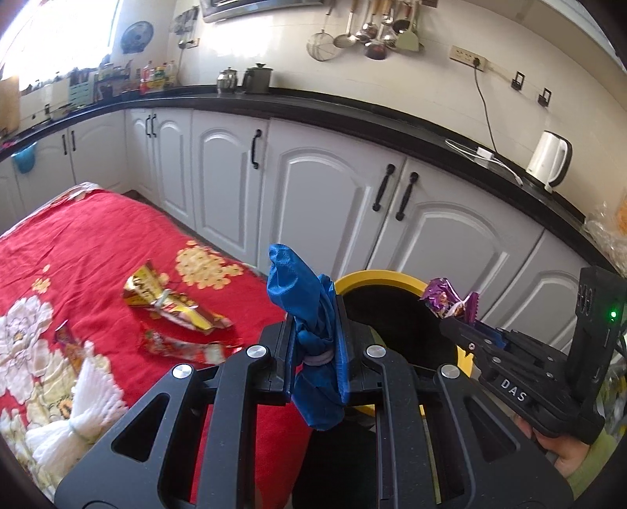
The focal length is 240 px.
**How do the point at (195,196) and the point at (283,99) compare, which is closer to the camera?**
Pretty sure it's the point at (283,99).

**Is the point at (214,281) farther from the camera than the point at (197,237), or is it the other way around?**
the point at (197,237)

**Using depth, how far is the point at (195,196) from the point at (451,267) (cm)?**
I get 101.2 cm.

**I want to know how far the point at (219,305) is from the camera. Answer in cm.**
25.0 cm or so.

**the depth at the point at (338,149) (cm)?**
56.8 cm, roughly.

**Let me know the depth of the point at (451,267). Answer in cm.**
I'd estimate 55.6 cm.

